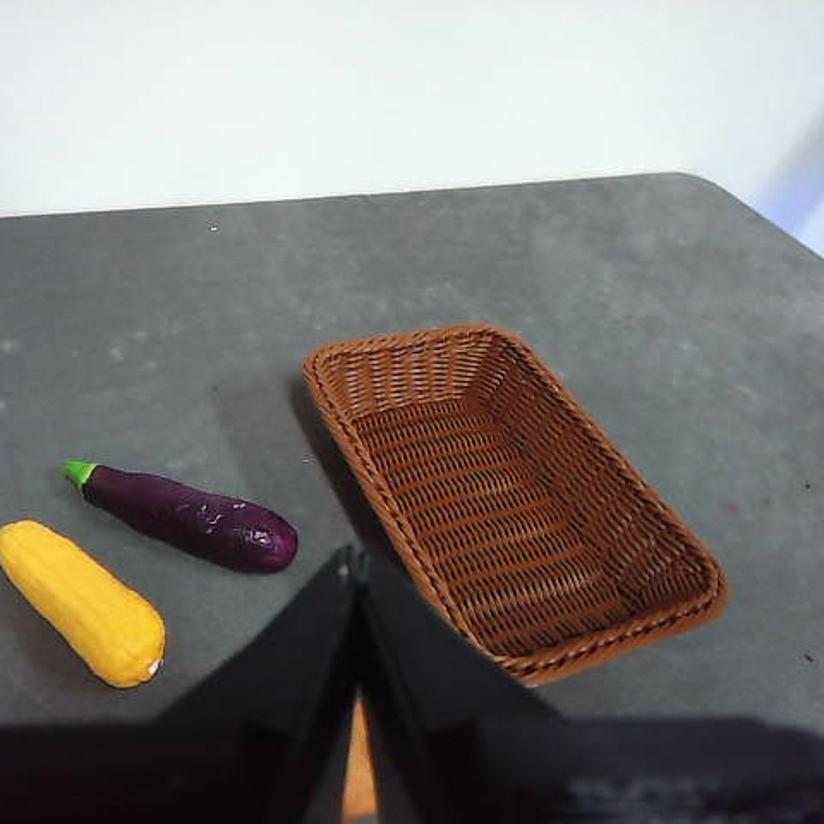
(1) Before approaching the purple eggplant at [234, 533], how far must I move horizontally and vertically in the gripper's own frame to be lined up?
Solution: 7.7 centimeters left, then 16.9 centimeters down
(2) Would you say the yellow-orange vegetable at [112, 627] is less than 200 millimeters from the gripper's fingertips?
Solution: no
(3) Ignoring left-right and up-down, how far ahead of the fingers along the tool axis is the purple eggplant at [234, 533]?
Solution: 31.6 centimeters
